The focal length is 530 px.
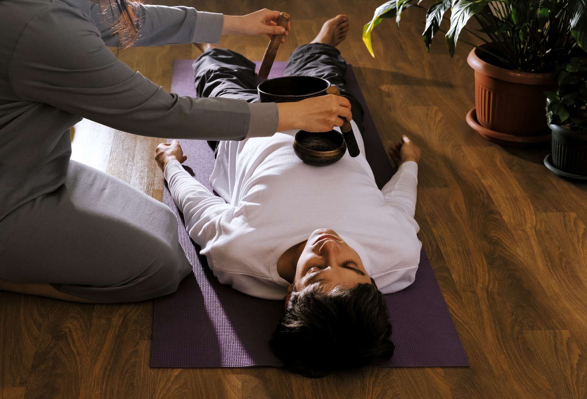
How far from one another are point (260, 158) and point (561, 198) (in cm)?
110

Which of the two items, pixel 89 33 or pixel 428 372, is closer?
pixel 89 33

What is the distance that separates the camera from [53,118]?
4.03 feet

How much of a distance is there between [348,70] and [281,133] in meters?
1.25

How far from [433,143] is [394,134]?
0.17 m

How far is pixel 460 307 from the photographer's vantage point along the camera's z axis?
4.81 feet

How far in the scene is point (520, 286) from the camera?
1.53m

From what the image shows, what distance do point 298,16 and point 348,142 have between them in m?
2.19

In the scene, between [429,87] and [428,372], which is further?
[429,87]

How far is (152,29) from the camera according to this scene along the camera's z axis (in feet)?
5.34

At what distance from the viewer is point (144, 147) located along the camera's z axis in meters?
2.12

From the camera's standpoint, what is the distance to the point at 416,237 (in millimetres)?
1483

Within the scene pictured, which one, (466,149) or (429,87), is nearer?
(466,149)

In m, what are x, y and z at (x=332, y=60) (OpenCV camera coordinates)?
(0.17, -0.59, 2.27)

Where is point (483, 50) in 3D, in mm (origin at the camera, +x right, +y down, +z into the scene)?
(712, -559, 1990)

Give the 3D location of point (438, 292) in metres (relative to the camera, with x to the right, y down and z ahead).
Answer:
(0.41, 0.26, 1.49)

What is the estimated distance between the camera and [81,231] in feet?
4.31

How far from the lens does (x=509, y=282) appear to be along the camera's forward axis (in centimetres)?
154

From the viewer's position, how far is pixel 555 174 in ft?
6.57

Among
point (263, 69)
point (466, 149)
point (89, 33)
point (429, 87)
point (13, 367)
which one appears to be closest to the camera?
point (89, 33)

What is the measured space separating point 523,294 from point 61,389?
1.23m

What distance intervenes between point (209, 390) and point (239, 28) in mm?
1112

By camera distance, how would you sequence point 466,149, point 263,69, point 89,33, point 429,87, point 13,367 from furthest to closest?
point 429,87 > point 466,149 > point 263,69 > point 13,367 > point 89,33
